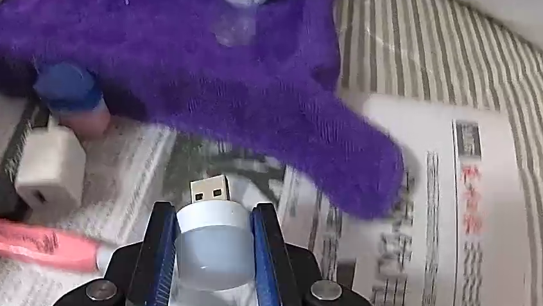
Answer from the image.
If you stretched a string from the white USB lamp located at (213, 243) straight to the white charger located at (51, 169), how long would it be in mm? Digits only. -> 87
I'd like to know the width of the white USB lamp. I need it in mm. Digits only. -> 21
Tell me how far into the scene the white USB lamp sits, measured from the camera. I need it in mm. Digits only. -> 108
